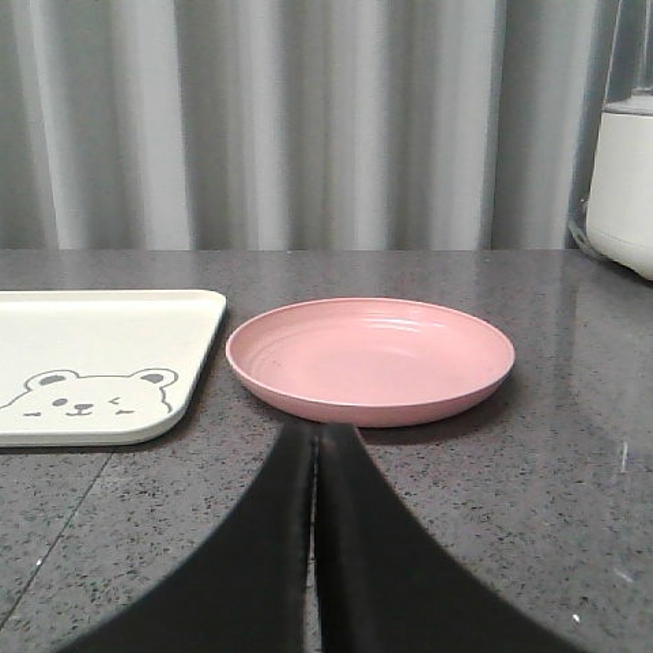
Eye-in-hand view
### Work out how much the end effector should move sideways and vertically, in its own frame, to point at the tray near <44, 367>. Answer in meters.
left: 0.195 m, then down: 0.147 m

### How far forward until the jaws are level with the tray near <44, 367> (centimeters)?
34.4 cm

